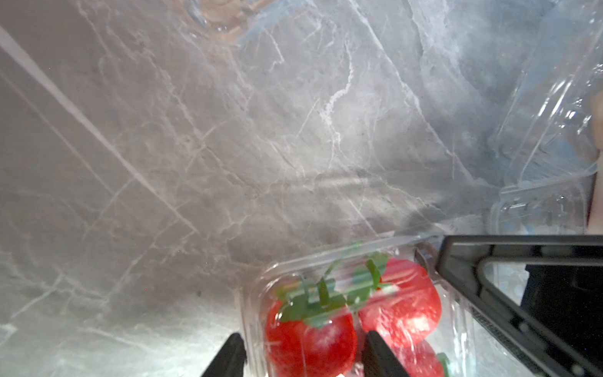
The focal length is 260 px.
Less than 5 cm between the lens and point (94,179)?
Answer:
no
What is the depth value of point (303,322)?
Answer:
9.6 cm
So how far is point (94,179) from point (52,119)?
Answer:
2.5 cm
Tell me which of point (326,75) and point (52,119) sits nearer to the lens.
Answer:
point (52,119)
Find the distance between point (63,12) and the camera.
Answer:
10.3 cm
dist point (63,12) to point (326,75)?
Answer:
11.0 cm
